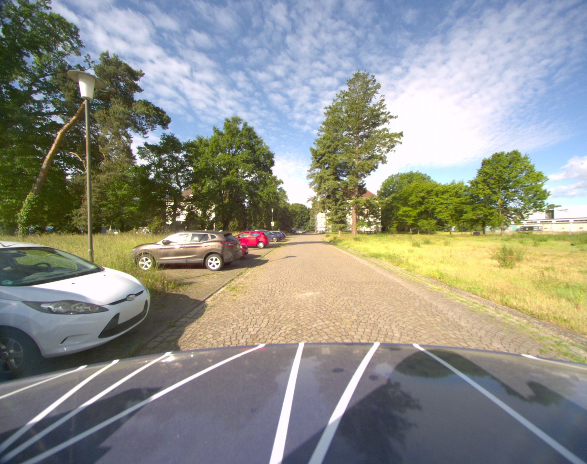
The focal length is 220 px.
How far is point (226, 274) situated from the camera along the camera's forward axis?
9043 mm

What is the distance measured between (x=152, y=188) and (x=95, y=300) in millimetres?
34511

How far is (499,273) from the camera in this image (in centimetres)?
742

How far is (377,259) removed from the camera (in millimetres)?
11335

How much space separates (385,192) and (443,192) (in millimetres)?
23852

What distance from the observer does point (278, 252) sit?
16907 mm

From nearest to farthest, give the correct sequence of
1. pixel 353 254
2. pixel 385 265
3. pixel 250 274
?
pixel 250 274
pixel 385 265
pixel 353 254

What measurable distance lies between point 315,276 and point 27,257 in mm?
6356

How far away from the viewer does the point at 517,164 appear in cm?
2629

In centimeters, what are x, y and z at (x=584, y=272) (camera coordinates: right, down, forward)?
(989, 137, 717)

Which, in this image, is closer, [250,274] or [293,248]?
[250,274]

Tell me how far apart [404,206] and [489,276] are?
4335 cm

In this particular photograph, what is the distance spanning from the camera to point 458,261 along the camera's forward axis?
10606 mm

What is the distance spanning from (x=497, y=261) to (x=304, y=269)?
8.86 metres

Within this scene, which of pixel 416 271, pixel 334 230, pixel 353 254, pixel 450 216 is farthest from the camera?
pixel 334 230

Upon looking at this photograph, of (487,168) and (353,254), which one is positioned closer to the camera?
(353,254)

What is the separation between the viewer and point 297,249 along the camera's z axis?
58.4ft

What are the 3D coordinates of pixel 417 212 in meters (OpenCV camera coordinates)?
(24.49, -3.73, 43.13)

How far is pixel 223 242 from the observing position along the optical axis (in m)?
8.91

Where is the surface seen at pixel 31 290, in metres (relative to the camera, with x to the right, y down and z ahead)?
(-3.50, 0.78, 3.11)

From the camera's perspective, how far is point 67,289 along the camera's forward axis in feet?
10.4

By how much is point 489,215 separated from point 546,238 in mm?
14849

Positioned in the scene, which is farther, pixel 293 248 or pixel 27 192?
pixel 27 192
